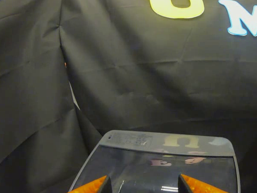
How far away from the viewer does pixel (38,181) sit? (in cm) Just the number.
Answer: 47.1
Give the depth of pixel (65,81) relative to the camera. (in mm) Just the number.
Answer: 666
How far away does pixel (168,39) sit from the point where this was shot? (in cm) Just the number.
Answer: 63.2
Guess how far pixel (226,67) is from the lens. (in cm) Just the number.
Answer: 59.4
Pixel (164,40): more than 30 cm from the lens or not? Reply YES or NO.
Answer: YES.
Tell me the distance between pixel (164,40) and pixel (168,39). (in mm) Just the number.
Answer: 21
